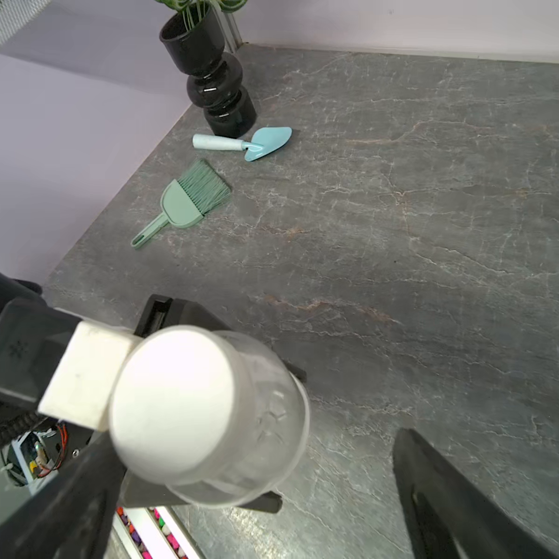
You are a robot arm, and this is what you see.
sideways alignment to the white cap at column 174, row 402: Left by 2.4 cm
